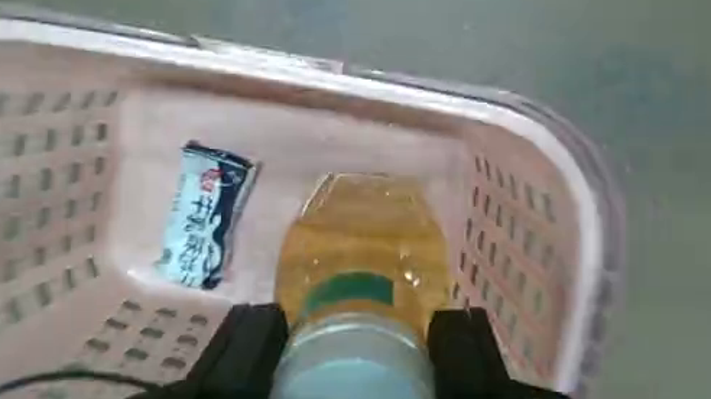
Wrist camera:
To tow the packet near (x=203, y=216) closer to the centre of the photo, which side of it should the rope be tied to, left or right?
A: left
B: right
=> B
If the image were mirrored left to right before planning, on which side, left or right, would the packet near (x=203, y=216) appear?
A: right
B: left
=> A
